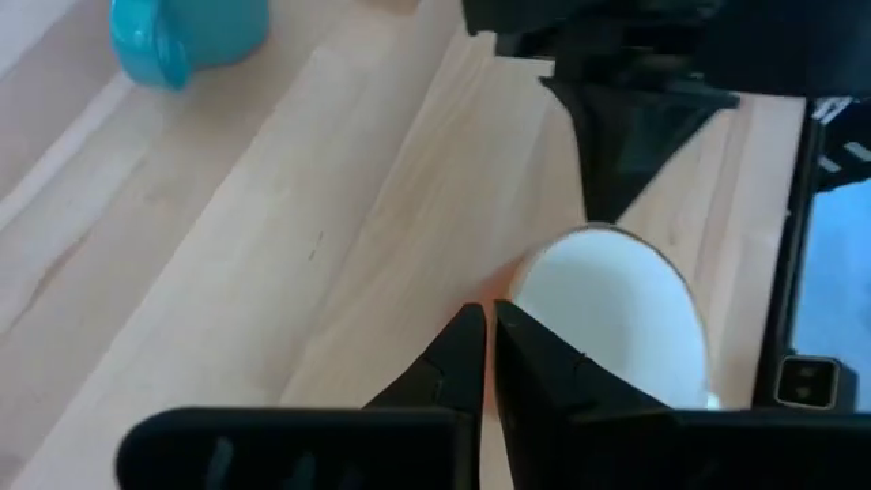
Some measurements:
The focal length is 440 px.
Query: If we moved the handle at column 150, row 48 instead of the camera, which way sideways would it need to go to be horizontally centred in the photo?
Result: right
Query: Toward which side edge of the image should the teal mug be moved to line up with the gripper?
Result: right
